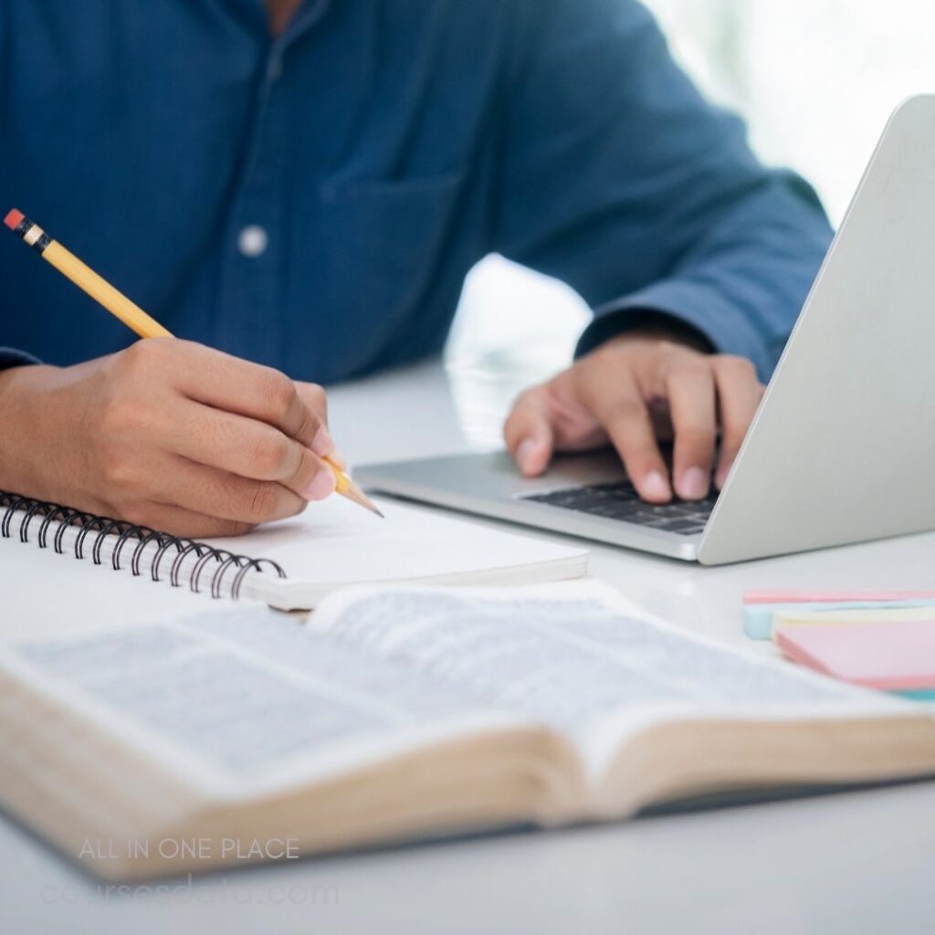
[INFO] required jaw opening for the yellow pencil at column 132, row 315: 0.008 meters
[INFO] viewer distance to the yellow pencil at column 132, row 315: 0.757 meters
[INFO] the laptop keyboard at column 633, row 507 distance from lens: 0.786 meters
[INFO] 3D dist the yellow pencil at column 132, row 315 to the laptop keyboard at column 633, row 507: 0.196 meters
